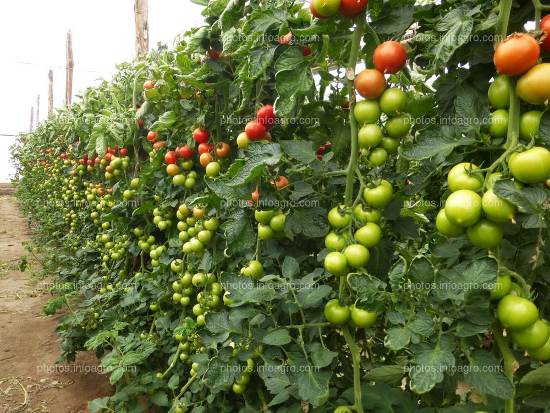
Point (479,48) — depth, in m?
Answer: 0.727
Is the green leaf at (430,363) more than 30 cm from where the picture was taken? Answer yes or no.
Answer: yes
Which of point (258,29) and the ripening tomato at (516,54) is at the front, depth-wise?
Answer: ripening tomato at (516,54)
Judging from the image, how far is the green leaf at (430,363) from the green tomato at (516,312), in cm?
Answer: 14.3
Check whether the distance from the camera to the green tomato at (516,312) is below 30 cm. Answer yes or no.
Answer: no
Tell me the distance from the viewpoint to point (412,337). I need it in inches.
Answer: 26.5
